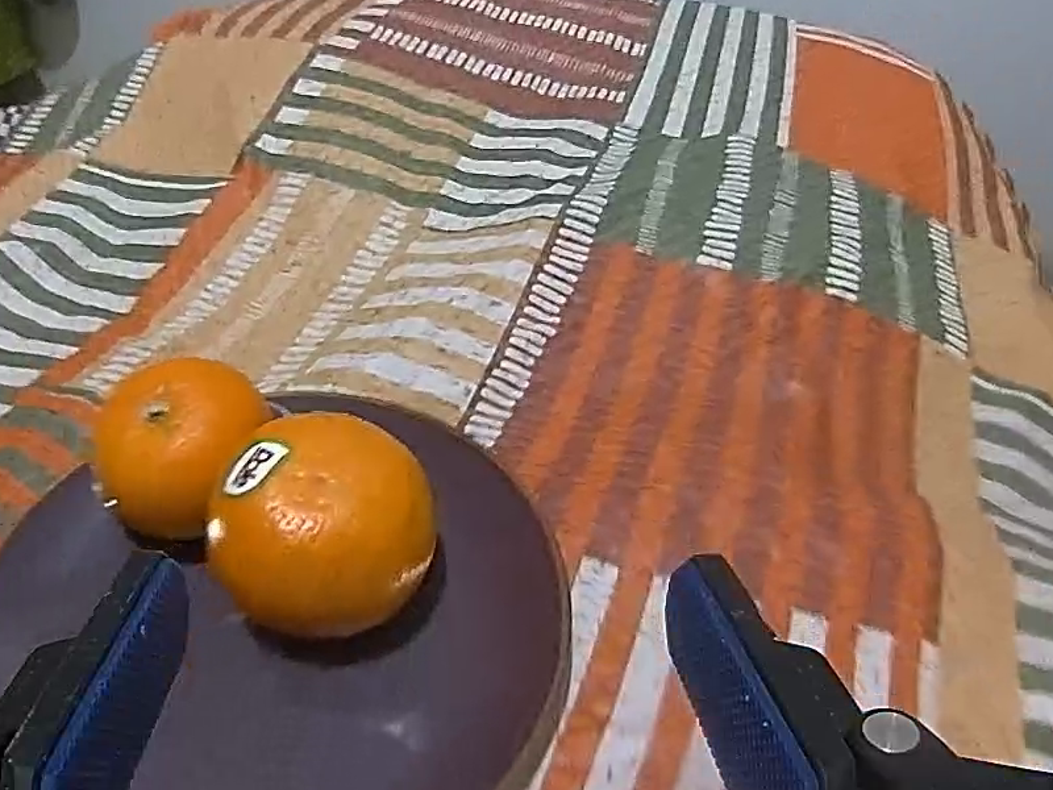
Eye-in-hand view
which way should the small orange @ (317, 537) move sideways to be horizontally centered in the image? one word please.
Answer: right
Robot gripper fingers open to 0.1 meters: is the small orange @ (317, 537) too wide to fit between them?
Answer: no
